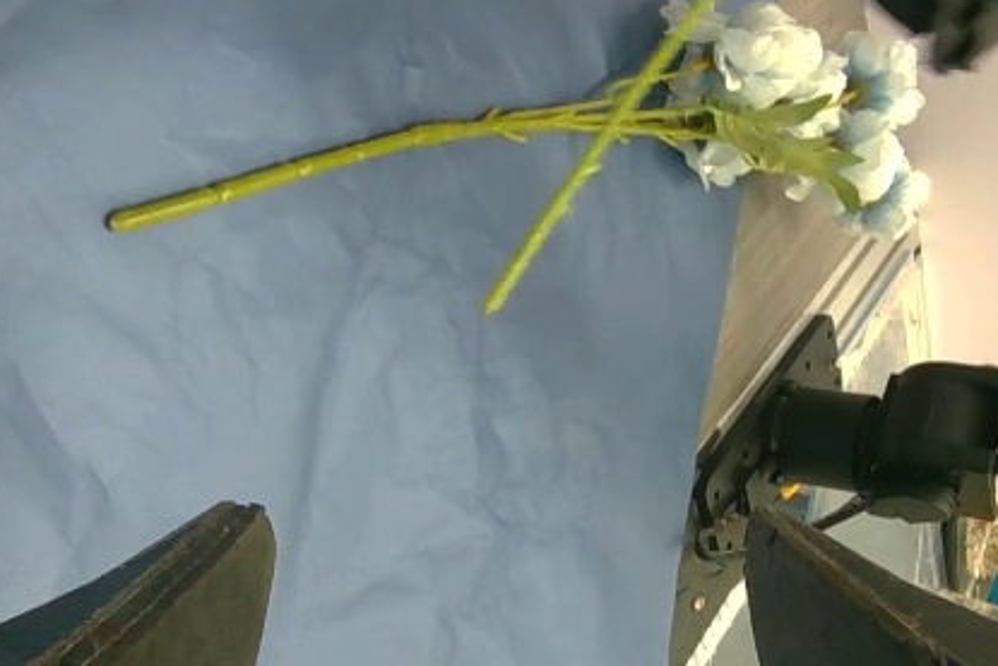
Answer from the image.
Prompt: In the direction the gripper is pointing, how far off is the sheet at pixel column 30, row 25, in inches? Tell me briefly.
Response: 5.9 in along the approach axis.

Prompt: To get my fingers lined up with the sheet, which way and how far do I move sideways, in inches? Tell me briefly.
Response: Maybe 4.9 in to the left.

